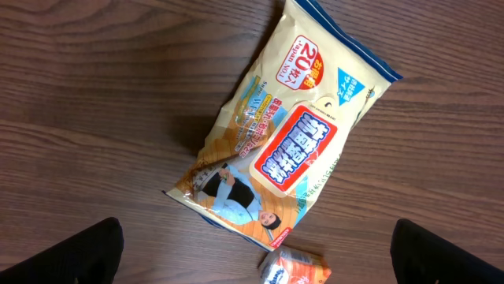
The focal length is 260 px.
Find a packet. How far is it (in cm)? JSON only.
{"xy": [317, 79], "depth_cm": 20.5}
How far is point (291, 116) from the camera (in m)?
0.220
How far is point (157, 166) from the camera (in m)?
0.263
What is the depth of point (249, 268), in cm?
32.5
